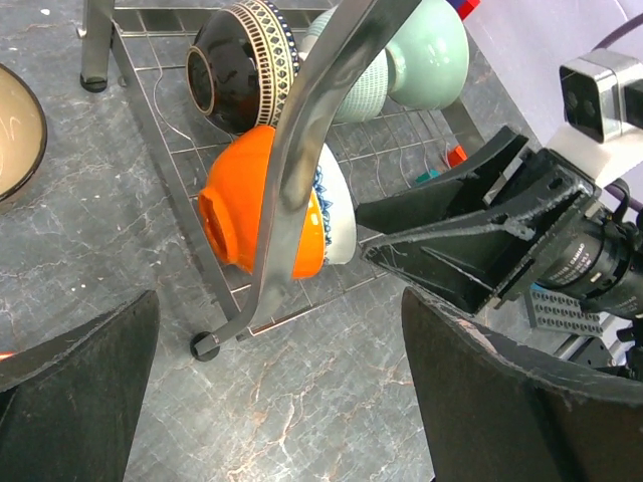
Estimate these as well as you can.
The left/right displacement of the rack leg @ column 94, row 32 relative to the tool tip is 146 millimeters left.
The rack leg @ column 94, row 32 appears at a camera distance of 342 millimeters.
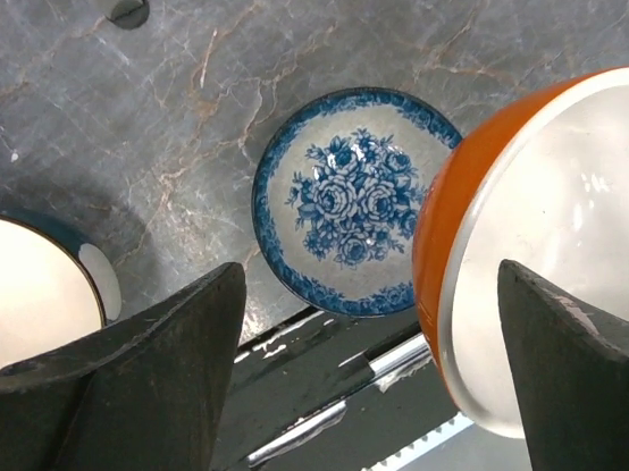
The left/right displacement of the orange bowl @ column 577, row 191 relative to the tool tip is 78 millimeters right.
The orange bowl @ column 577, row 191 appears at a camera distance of 183 millimeters.
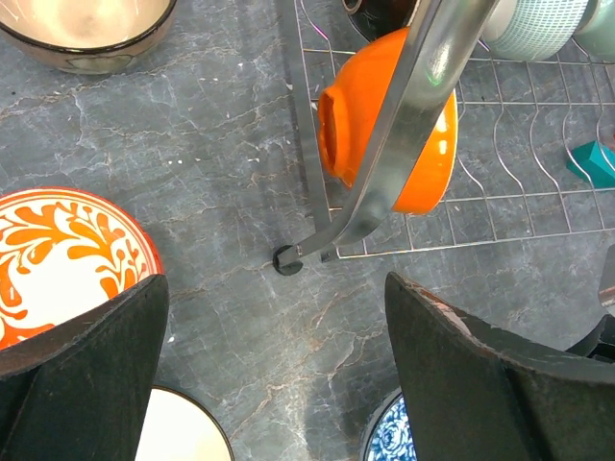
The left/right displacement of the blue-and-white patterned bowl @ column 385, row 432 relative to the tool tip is 75 millimeters right.
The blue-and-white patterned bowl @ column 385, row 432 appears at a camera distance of 287 millimeters.
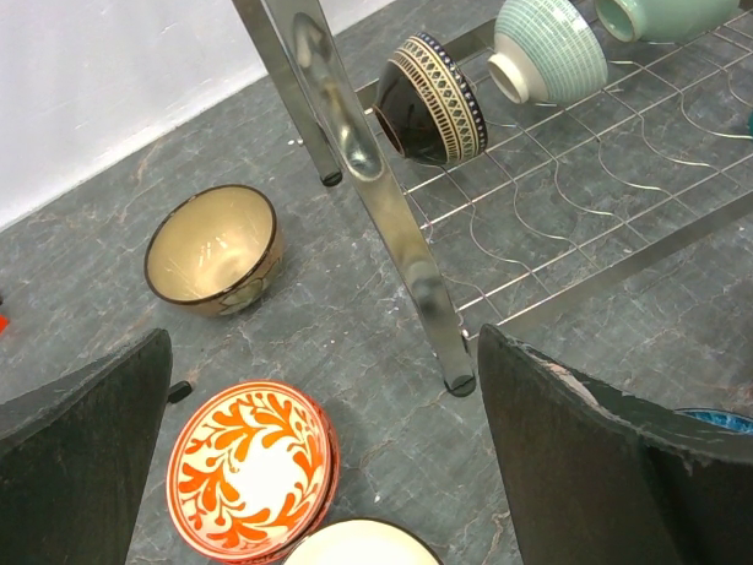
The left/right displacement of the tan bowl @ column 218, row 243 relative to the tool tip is 104 millimeters left.
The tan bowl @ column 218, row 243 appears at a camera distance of 519 millimeters.
